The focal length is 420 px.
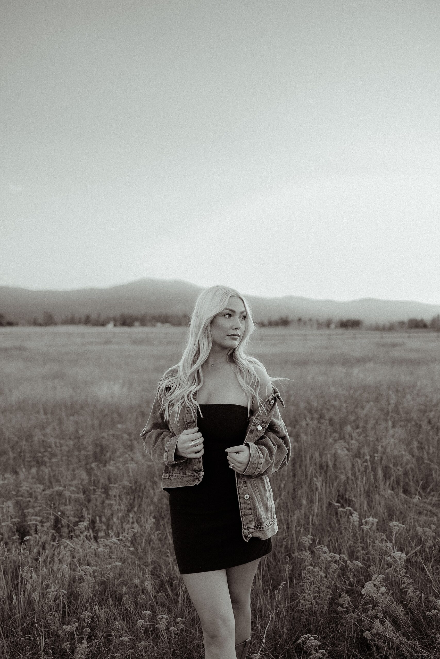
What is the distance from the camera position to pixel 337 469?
536cm

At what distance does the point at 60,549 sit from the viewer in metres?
3.71

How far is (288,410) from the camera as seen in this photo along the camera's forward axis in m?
8.21

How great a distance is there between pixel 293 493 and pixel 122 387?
847cm

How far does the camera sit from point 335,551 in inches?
147

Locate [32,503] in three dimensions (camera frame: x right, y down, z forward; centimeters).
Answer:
(-202, 187, 453)

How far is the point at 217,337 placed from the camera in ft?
8.57

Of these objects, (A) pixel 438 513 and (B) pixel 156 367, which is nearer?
(A) pixel 438 513

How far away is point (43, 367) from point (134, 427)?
13.8m

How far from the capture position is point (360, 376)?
1277cm

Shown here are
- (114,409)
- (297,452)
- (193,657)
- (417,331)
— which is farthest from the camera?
(417,331)

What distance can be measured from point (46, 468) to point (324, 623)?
3955 millimetres

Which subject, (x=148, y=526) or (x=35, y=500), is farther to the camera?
(x=35, y=500)

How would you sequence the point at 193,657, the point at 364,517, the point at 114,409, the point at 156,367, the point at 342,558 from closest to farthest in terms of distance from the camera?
1. the point at 193,657
2. the point at 342,558
3. the point at 364,517
4. the point at 114,409
5. the point at 156,367

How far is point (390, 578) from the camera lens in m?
3.26

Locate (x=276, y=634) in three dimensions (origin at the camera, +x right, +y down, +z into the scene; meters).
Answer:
(0.39, 2.12, 2.93)

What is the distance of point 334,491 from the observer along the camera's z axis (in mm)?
4770

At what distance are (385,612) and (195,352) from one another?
2327 mm

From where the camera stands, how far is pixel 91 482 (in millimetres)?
5363

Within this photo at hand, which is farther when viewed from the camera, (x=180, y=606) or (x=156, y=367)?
(x=156, y=367)

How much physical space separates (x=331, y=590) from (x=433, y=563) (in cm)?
97

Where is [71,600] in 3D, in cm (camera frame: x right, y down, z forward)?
(-110, 201, 312)

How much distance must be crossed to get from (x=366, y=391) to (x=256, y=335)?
7543 mm
